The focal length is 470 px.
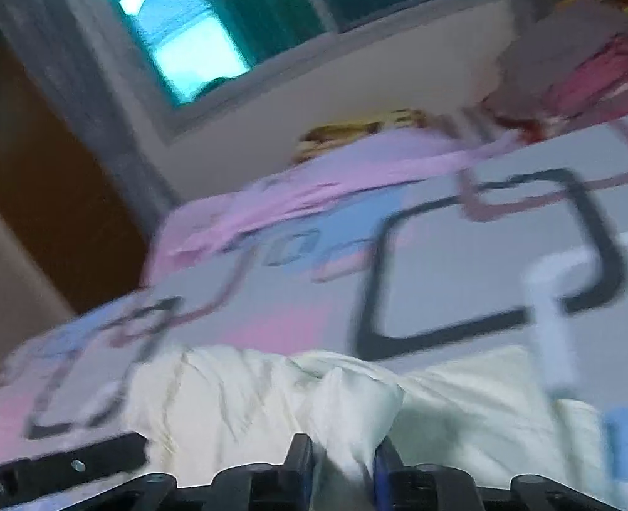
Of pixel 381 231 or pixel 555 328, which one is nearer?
pixel 555 328

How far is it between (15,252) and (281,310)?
2.542 metres

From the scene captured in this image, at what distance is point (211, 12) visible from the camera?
5.800 feet

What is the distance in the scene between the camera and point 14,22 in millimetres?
1579

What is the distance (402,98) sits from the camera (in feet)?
5.838

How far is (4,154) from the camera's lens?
80.84 inches

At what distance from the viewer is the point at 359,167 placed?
2.681 ft

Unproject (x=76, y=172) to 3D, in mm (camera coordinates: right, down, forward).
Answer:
(-1162, -448, 2073)

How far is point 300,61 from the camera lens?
5.908ft

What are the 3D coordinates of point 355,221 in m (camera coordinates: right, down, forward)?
(0.050, -0.042, 0.581)

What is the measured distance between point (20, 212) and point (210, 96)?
1.285m

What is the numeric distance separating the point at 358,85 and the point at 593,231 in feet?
5.214

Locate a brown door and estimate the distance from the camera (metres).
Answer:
(11, 153), 2.049 metres

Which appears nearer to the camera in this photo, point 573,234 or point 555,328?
point 555,328

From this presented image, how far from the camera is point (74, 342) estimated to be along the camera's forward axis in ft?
2.490

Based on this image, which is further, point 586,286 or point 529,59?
point 529,59

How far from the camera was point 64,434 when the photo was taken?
50.0 cm

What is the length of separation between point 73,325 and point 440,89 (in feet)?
5.053
